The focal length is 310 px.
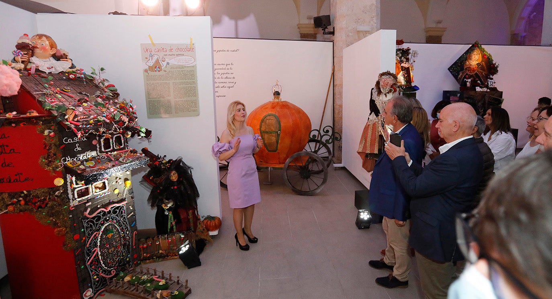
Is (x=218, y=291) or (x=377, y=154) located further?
(x=377, y=154)

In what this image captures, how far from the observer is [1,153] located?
8.06ft

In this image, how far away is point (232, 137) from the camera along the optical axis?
11.9ft

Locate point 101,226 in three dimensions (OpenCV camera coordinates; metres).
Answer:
(-1.66, 0.74, 2.92)

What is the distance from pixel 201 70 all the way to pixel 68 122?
1724 mm

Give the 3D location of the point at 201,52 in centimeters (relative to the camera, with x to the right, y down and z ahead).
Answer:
(-92, -121, 381)

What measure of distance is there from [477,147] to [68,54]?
3902 mm

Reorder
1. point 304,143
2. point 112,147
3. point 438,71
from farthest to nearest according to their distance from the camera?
point 438,71 → point 304,143 → point 112,147

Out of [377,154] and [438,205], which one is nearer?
[438,205]

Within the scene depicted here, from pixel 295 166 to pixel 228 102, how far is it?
2.91 m

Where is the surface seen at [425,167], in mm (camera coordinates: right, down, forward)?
(1082, 128, 2219)

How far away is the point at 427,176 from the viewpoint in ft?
6.78

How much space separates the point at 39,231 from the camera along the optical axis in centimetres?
261

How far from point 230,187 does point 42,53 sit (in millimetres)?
2250

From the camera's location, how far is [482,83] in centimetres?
783

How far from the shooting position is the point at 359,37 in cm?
721

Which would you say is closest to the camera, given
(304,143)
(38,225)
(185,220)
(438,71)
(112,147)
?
(38,225)

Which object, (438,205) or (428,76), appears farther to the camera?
(428,76)

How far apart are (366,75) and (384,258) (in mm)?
3235

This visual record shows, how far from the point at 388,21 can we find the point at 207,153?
11.8 meters

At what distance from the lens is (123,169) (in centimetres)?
293

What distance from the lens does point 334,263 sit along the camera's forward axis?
345 cm

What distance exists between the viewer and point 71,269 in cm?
269
